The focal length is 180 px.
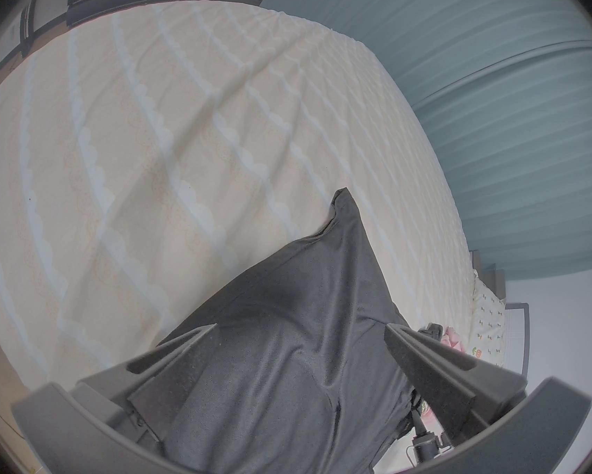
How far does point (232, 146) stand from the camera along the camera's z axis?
18.1 centimetres

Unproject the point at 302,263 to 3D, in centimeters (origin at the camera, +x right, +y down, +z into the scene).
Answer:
(0.7, 2.9, 19.5)

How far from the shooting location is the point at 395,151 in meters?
0.421

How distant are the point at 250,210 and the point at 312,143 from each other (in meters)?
0.146

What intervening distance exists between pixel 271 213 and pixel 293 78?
263 millimetres

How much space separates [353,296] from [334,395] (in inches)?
5.54

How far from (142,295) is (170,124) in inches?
6.65

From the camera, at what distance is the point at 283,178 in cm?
20.8

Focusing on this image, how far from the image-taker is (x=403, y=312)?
0.312 metres

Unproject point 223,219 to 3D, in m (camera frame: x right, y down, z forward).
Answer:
(-0.069, -0.017, 0.165)

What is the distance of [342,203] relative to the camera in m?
0.244

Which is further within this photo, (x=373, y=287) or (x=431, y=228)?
(x=431, y=228)

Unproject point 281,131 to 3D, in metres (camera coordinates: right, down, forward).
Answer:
(-0.019, -0.140, 0.219)

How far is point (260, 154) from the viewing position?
0.197m

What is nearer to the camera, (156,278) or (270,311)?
(156,278)

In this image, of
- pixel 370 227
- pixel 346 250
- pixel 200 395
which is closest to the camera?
pixel 200 395

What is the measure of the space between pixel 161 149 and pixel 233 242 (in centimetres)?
11.8

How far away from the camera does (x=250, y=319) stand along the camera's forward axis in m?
0.155

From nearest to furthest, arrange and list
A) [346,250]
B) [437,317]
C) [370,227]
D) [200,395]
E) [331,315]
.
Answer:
[200,395]
[331,315]
[346,250]
[370,227]
[437,317]

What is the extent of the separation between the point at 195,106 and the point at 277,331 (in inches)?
10.34

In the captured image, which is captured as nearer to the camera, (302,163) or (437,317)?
(302,163)

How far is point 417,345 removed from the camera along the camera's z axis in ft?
0.200

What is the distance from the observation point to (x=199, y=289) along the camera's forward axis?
14.3cm
